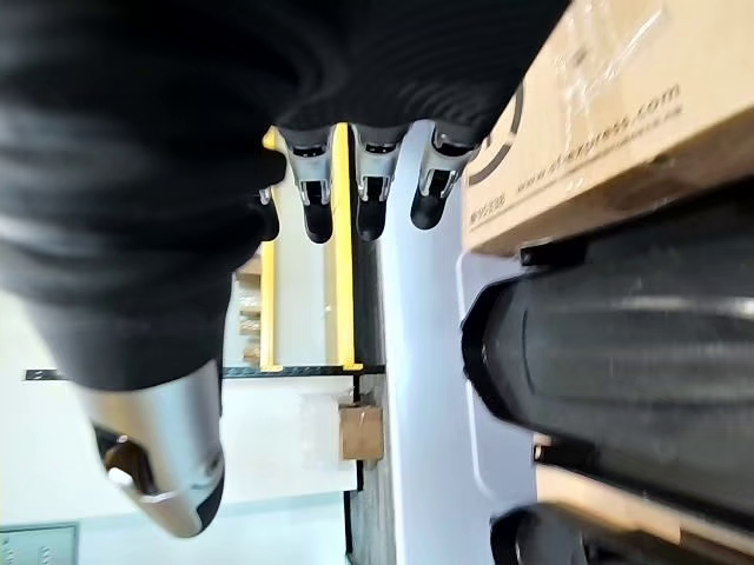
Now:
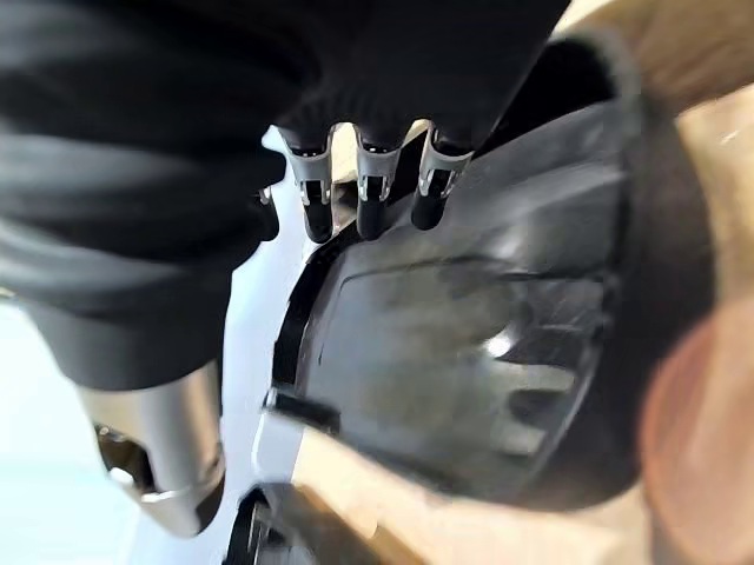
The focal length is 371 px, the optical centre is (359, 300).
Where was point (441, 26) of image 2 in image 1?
on the gripper
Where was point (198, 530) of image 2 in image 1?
on the gripper
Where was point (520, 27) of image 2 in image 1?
on the gripper
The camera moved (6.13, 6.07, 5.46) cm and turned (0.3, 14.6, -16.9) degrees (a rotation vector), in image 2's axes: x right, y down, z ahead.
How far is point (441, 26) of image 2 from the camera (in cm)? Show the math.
Same point in image 1: it moves with the camera, so can't triangulate
Estimated depth ≈ 6.0 cm
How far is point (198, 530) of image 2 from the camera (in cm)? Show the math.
Same point in image 1: it moves with the camera, so can't triangulate
Estimated depth ≈ 9.1 cm
